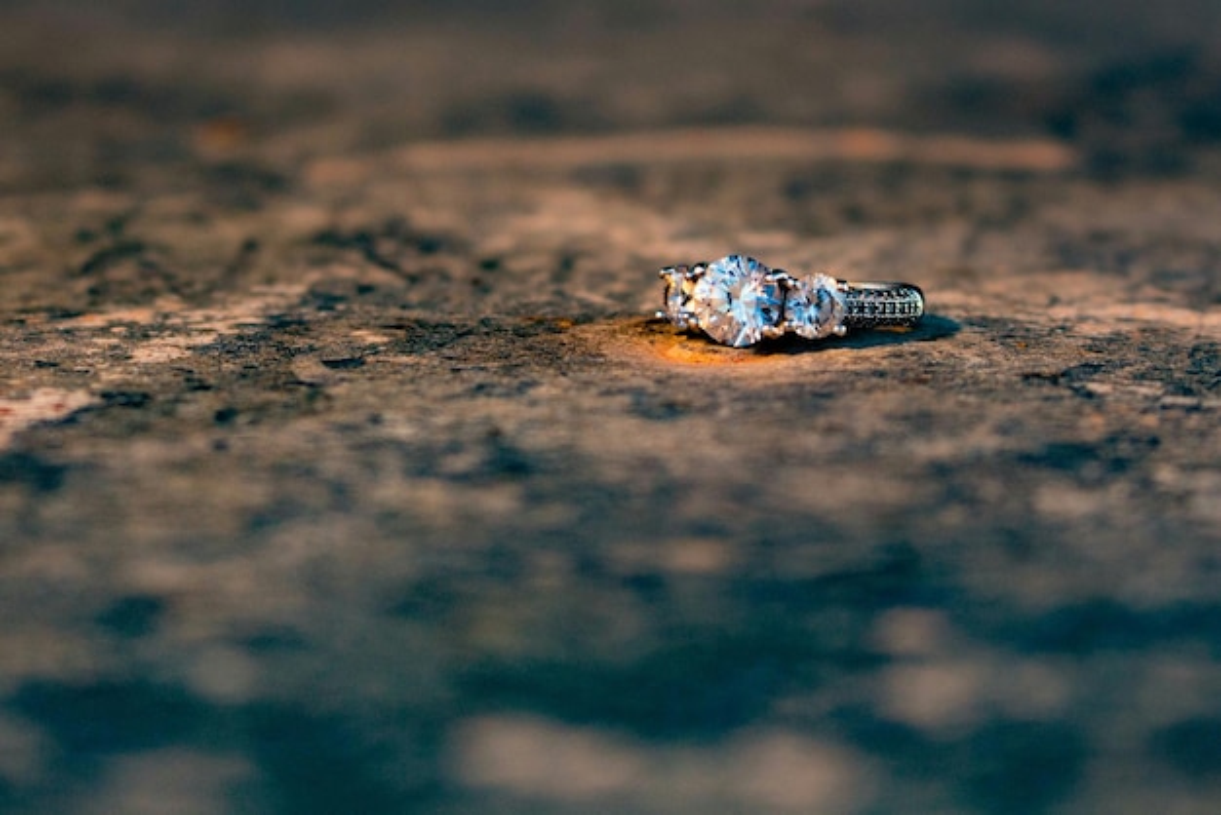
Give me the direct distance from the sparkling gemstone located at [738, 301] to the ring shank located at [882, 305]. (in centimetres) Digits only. 1.3
